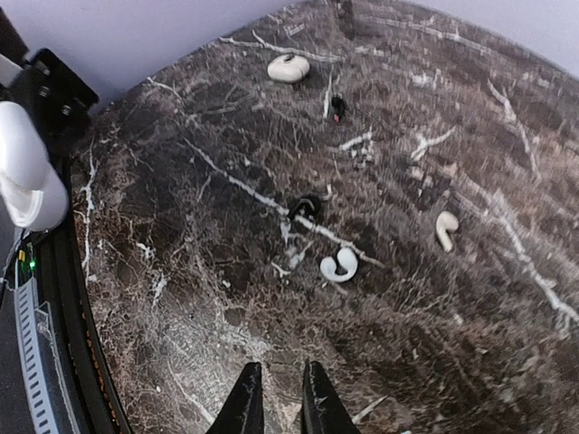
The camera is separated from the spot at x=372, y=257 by 0.231m.
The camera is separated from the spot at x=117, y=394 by 0.208m.
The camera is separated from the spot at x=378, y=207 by 0.253m.
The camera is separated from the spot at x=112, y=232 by 0.310m.
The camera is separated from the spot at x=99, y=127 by 0.457m.
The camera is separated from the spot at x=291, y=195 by 0.280m.
